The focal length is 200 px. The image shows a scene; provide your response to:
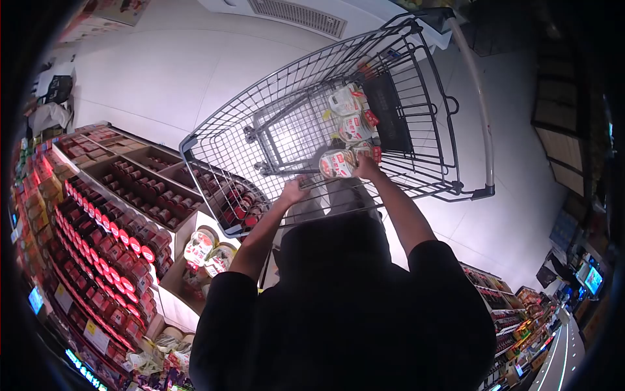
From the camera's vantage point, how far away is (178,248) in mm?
665

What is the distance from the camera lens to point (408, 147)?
0.566 metres

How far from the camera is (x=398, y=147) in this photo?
59.8 cm

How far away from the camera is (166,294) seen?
1.750 feet

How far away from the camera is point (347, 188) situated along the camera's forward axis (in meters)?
0.725

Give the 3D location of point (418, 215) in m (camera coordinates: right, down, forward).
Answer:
(0.213, 0.026, 0.388)

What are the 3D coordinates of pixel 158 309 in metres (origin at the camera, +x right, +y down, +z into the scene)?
(-0.675, 0.453, 0.564)

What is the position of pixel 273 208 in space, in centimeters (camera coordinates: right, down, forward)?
(-12.3, 1.4, 55.8)

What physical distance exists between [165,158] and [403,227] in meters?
1.466

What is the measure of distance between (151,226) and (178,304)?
0.996 ft

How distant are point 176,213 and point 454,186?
1100mm

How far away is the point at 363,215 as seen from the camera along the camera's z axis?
23.05 inches

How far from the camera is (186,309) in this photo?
1.797 ft

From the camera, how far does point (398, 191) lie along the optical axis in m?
0.478

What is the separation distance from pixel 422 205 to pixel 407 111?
1.459 m

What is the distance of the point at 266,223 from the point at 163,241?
42.4 cm

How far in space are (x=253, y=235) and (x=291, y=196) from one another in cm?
18.9

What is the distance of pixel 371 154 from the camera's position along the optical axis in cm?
71.0
